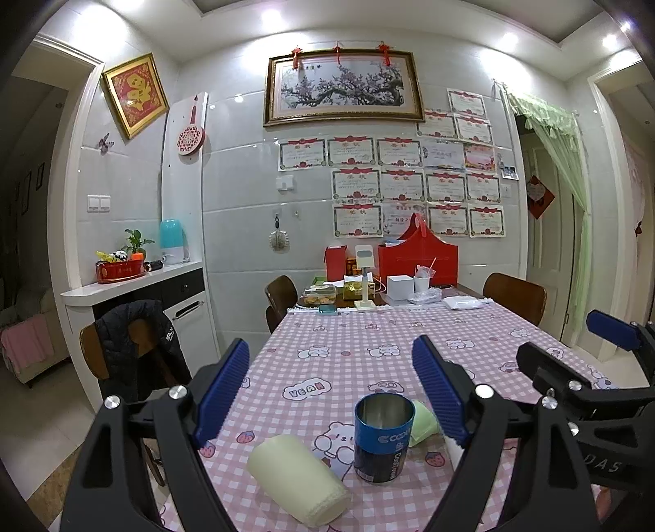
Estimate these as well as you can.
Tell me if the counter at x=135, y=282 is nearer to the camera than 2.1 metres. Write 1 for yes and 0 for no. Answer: 1
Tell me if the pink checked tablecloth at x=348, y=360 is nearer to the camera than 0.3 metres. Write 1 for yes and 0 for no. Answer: 0
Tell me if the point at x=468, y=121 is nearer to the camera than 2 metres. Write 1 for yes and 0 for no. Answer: 1
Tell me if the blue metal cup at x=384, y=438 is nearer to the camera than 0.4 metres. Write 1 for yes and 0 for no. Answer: 1
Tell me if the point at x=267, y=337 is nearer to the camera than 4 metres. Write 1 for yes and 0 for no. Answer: 1
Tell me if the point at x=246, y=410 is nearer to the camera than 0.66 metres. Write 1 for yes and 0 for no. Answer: 1
